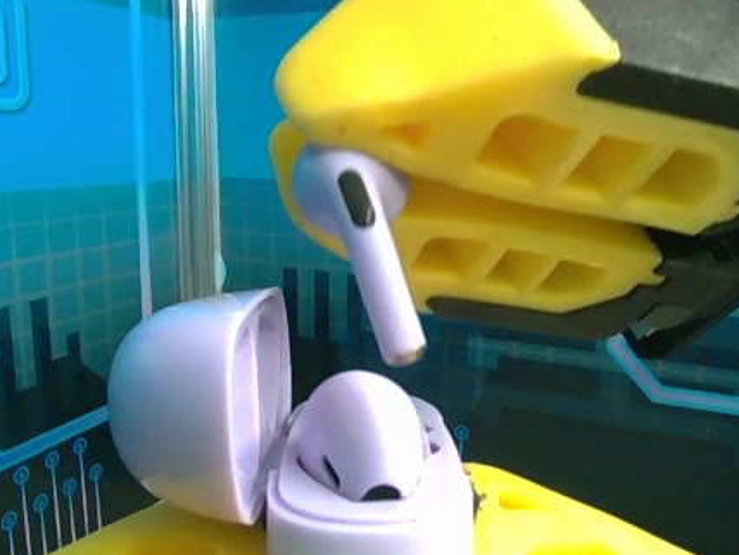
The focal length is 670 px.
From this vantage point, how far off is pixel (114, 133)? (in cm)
72.5
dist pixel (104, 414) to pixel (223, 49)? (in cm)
44.6
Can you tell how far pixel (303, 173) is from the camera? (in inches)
3.5
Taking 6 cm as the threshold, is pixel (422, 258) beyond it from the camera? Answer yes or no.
yes
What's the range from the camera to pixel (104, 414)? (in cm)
75.1
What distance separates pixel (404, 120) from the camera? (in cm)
8.1
